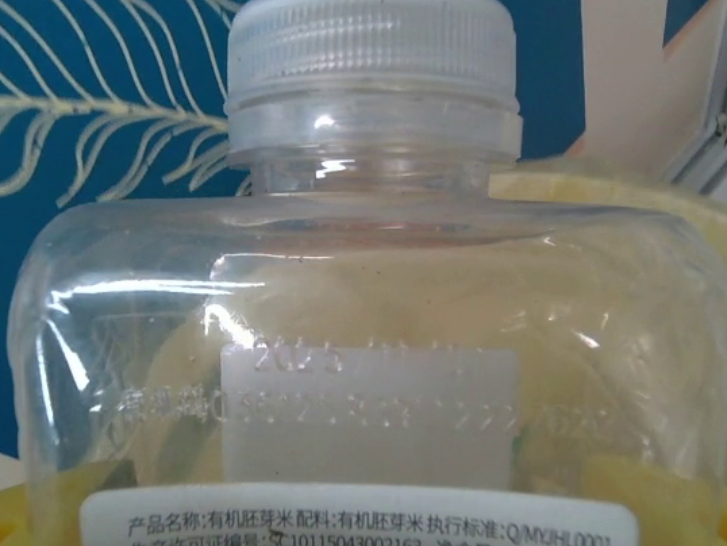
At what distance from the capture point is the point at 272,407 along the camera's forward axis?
0.064 metres

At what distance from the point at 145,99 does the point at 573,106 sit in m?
0.321

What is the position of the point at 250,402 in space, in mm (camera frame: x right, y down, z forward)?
(-14, 16, 64)

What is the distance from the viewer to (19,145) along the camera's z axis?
18.0cm

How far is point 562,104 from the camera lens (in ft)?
1.292

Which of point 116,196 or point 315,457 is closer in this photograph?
point 315,457

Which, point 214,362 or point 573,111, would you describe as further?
point 573,111

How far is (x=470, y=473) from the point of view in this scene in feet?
0.208

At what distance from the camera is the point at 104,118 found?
195 mm

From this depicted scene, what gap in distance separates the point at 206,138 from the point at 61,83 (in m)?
0.058

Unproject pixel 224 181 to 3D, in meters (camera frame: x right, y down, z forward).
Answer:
(-0.063, -0.041, 0.240)

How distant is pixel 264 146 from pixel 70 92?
13.2 cm

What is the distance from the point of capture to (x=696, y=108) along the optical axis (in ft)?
1.864

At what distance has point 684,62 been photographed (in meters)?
0.497

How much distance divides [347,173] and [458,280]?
1.13 inches

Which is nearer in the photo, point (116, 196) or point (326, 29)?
point (326, 29)

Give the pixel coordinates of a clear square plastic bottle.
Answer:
[362,369]

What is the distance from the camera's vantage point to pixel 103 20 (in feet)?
0.593
